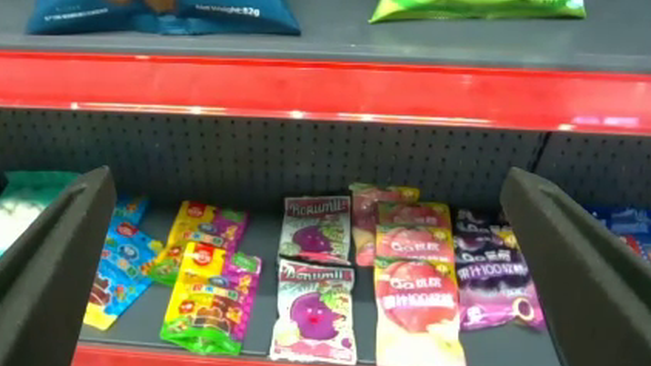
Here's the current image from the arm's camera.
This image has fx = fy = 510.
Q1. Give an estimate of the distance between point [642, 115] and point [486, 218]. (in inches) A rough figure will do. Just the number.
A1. 18

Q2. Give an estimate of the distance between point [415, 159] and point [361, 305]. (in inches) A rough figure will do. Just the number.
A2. 10

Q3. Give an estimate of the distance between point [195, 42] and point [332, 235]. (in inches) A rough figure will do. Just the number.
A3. 18

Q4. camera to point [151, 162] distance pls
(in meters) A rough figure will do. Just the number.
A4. 0.85

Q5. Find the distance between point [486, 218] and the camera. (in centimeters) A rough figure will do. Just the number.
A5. 84

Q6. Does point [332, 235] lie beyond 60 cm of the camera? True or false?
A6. true

